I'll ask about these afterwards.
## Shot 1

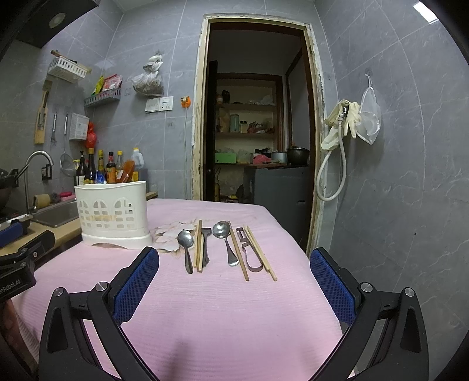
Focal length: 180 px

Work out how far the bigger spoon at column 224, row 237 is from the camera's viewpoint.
~0.388 m
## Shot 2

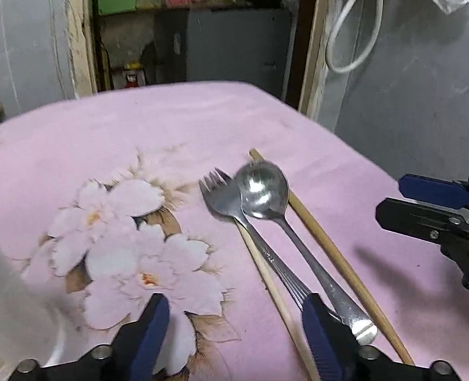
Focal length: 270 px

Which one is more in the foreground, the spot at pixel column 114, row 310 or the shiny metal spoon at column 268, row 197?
the spot at pixel column 114, row 310
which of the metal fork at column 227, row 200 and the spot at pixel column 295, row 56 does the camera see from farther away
the spot at pixel column 295, row 56
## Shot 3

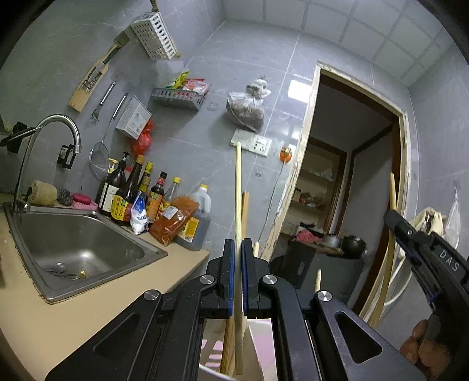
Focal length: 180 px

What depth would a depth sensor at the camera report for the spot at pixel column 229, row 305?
~0.070 m
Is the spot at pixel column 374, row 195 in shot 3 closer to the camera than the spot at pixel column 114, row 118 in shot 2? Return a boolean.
false
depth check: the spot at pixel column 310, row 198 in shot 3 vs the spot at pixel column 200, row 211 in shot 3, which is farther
the spot at pixel column 310, row 198 in shot 3
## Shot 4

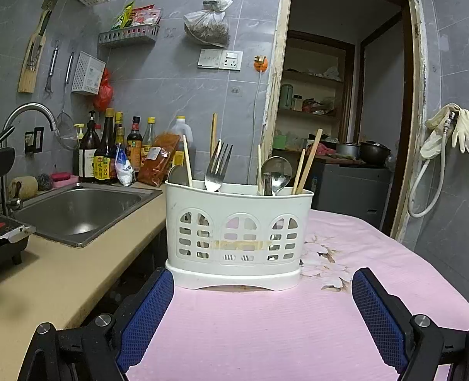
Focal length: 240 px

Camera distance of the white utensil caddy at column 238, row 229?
~0.265 m
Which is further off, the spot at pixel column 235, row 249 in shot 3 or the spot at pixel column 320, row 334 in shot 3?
the spot at pixel column 235, row 249 in shot 3
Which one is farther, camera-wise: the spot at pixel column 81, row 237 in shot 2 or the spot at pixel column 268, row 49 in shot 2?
the spot at pixel column 268, row 49 in shot 2
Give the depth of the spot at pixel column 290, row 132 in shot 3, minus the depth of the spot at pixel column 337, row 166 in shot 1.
-0.151 m
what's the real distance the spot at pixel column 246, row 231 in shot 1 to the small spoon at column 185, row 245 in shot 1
~0.134 m
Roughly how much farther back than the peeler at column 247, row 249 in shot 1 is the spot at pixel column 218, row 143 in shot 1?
~1.884 m
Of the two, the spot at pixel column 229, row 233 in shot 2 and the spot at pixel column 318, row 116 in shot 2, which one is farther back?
the spot at pixel column 318, row 116 in shot 2
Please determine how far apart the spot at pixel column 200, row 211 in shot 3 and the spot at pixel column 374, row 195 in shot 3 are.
~1.427 m
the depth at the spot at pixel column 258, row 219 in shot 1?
~0.504 m
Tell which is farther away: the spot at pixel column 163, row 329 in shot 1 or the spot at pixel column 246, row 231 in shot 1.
the spot at pixel column 246, row 231 in shot 1
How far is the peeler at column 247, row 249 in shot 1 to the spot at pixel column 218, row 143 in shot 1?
~2.042 m
